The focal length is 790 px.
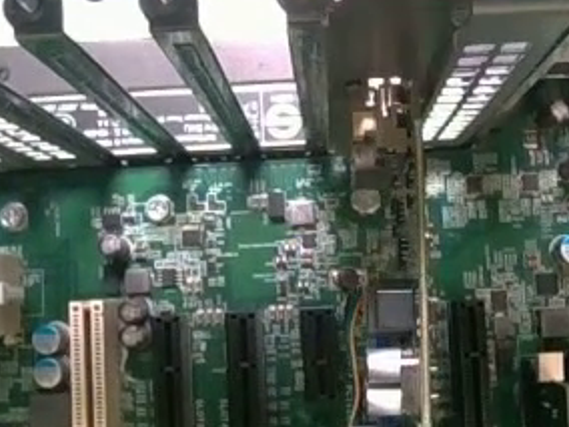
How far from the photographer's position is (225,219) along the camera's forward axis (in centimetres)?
22.6

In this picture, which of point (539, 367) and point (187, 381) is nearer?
point (539, 367)

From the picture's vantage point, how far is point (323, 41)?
0.422 feet

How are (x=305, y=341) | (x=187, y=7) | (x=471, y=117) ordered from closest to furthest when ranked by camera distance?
1. (x=187, y=7)
2. (x=471, y=117)
3. (x=305, y=341)

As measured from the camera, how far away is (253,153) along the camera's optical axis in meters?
0.225

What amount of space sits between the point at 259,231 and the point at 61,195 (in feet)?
0.191

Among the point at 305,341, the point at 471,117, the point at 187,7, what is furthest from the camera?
the point at 305,341

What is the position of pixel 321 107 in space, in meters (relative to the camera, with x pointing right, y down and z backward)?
(0.008, -0.023, -0.173)

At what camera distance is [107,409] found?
0.212 meters

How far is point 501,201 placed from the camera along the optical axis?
22.1 centimetres

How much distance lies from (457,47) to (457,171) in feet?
0.320

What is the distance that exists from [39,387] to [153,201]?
0.201ft

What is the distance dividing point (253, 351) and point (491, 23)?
0.121 meters

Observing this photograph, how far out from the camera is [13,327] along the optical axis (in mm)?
220

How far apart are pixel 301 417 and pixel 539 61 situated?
0.121m

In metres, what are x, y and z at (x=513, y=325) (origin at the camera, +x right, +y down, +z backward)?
(0.064, 0.031, -0.217)

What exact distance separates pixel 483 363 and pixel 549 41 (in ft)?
0.358

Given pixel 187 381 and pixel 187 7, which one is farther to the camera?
pixel 187 381

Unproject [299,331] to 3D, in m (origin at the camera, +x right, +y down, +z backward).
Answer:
(0.004, 0.033, -0.221)

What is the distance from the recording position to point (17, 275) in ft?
0.729

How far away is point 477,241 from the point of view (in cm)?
22.0

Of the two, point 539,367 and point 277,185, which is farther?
point 277,185

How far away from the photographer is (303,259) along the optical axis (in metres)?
0.223
